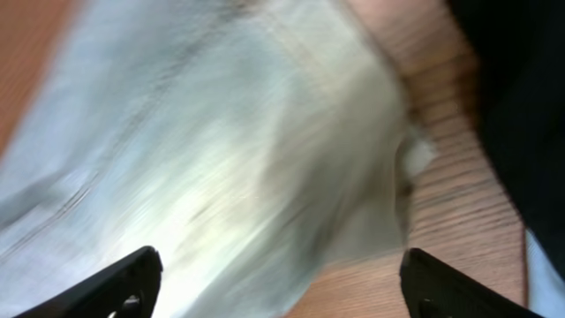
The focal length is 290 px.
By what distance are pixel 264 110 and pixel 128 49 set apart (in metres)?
0.101

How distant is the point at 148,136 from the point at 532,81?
221mm

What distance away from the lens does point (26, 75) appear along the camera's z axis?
0.746 ft

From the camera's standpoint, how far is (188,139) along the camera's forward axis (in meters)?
0.200

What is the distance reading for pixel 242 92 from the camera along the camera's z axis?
174 mm

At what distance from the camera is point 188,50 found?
0.175 metres

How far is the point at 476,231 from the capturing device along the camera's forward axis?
0.160 meters

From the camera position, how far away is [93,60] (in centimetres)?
20.1

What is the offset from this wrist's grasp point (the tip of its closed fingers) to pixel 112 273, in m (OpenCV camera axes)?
(-0.042, -0.006, -0.023)

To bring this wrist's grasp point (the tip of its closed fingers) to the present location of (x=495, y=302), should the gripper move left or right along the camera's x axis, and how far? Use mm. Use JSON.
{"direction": "right", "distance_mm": 45}

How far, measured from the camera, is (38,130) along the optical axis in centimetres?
24.9

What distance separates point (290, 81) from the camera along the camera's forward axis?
16.2cm

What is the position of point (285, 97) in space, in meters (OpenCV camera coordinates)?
(0.003, -0.035, 0.166)

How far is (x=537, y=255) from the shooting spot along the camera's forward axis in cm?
15.1

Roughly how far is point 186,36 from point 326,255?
169mm

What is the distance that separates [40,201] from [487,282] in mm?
390

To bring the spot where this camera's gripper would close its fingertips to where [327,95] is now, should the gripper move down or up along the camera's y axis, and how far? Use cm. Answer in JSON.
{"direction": "up", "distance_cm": 6.9}

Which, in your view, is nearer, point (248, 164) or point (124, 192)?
point (248, 164)

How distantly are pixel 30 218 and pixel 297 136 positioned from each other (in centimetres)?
32.2

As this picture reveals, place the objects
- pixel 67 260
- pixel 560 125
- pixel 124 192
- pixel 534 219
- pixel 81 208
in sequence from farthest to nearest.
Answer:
pixel 67 260 > pixel 81 208 > pixel 124 192 > pixel 534 219 > pixel 560 125

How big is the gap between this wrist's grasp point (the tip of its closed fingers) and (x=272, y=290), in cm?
15.4

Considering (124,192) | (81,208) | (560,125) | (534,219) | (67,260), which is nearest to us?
(560,125)

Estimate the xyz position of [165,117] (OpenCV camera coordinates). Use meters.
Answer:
(-0.080, -0.028, 0.199)

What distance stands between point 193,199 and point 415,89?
16.8cm

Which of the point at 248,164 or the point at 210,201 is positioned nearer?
the point at 248,164

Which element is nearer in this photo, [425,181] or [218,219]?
[425,181]

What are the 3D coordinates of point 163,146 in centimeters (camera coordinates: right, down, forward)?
(-8.5, -0.9, 21.0)
